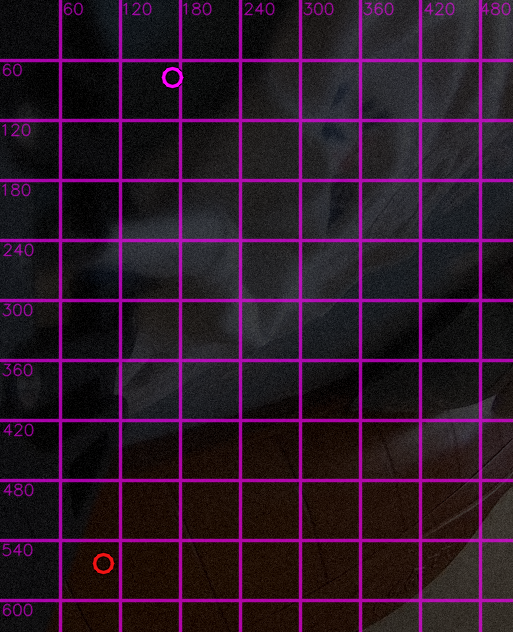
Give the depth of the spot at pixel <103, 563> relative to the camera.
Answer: ~699 millimetres.
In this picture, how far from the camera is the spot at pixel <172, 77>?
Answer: ~142 millimetres.
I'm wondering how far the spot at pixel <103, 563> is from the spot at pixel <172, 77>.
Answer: ~829 millimetres.
